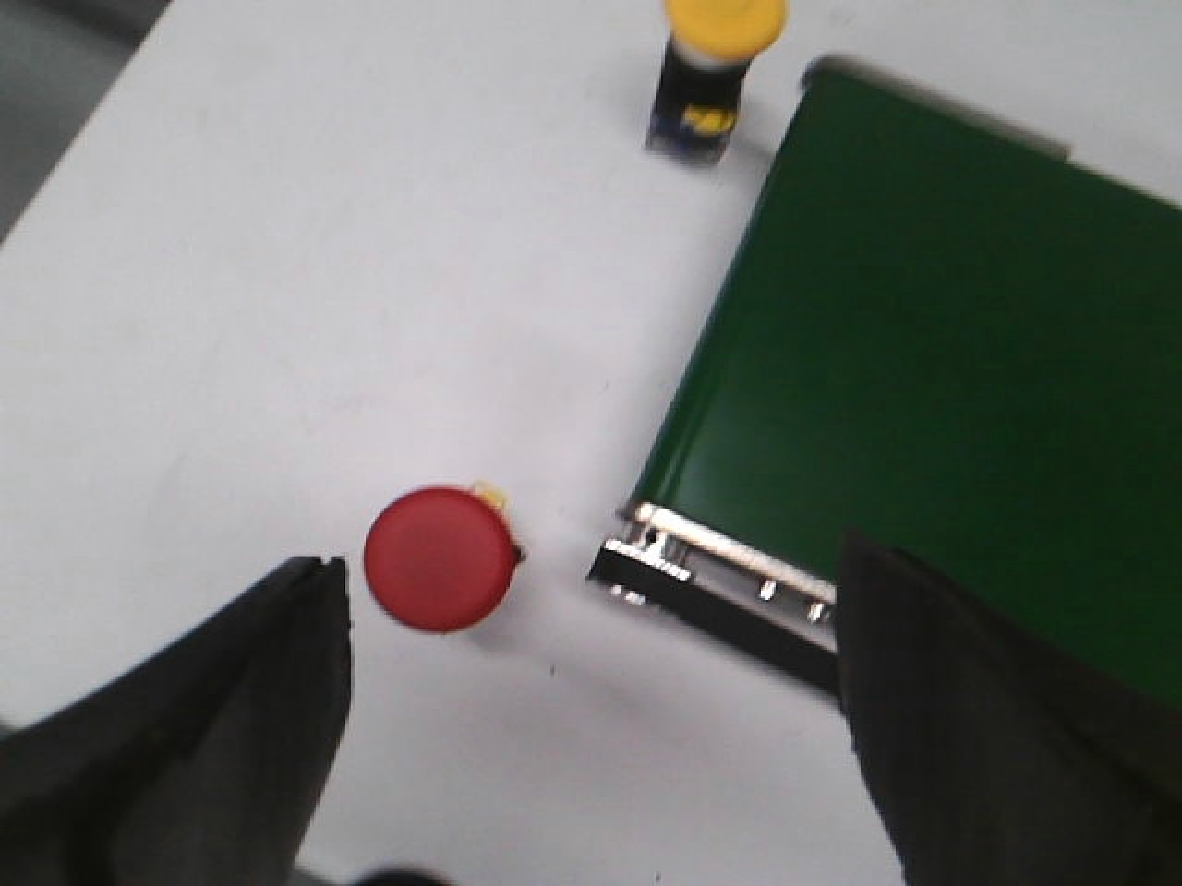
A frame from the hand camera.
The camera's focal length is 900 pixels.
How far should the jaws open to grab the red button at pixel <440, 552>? 3.6 cm
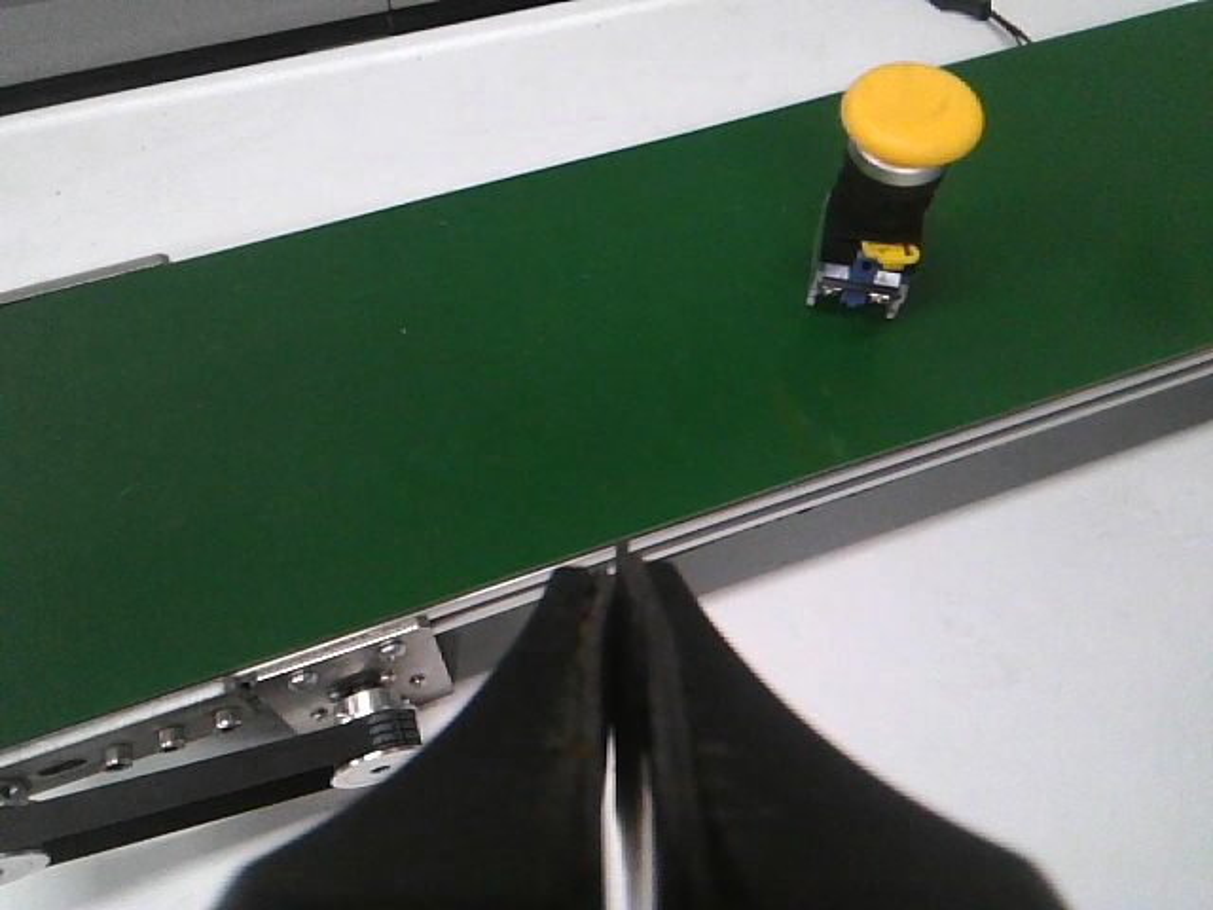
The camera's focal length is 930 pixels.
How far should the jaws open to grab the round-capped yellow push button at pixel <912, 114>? 3.7 cm
